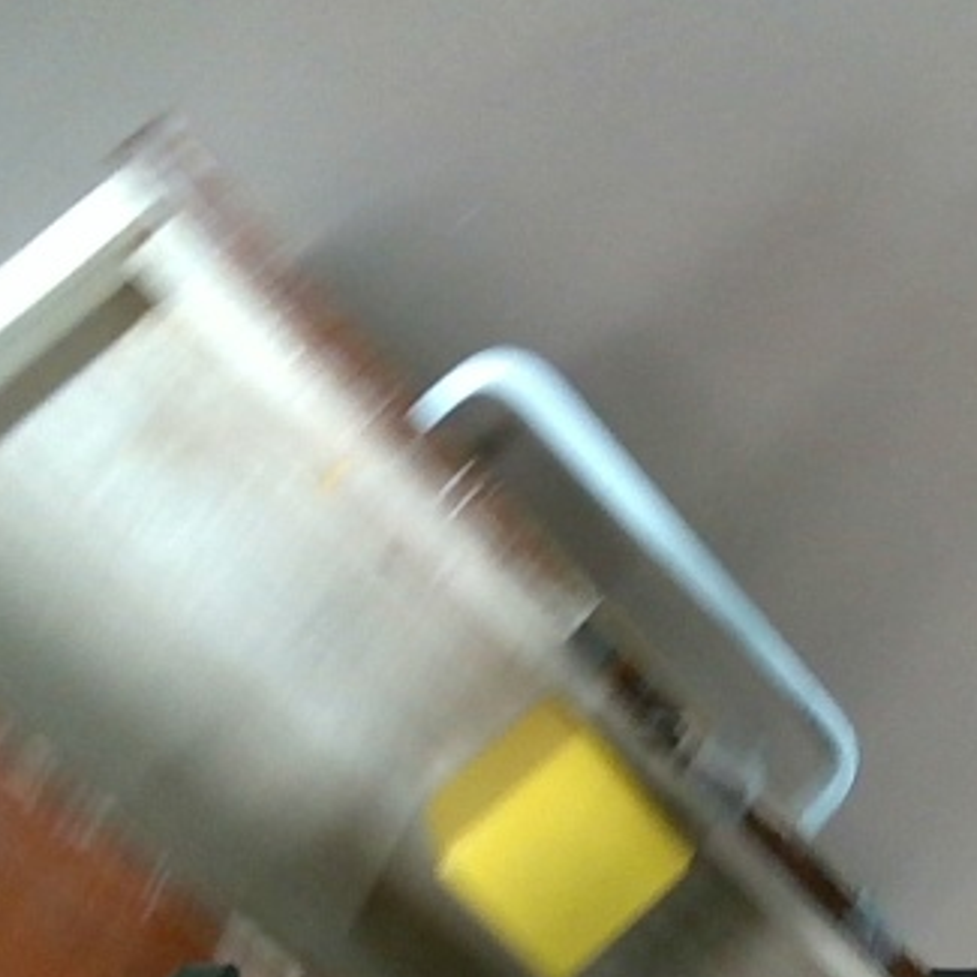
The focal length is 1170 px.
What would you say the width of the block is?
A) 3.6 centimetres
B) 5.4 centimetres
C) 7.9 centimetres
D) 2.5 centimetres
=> B) 5.4 centimetres
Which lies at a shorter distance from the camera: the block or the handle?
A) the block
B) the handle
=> A) the block
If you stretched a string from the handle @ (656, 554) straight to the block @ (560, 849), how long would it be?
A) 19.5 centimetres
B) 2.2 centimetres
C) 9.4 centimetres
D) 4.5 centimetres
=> A) 19.5 centimetres
